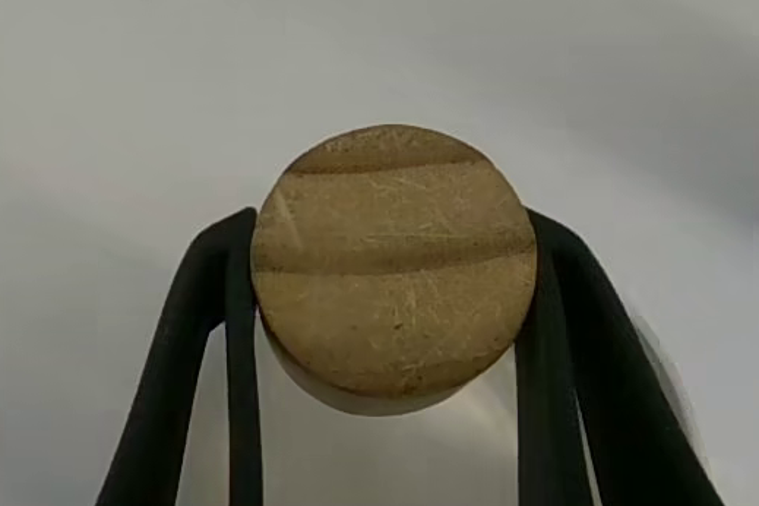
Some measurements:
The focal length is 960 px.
**How wide is the wooden cylinder at (394,259), for grasping purposes?**
3.6 cm wide.

